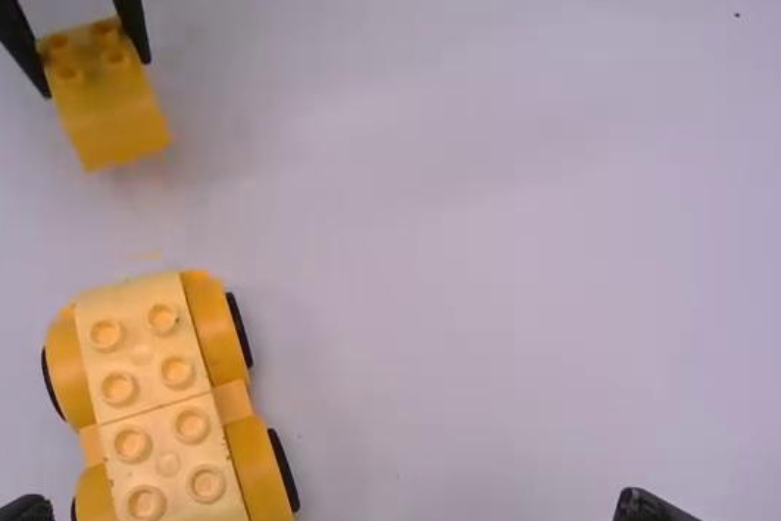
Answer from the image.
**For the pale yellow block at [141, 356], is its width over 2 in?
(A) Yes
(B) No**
B

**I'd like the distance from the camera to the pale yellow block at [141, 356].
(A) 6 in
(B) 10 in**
A

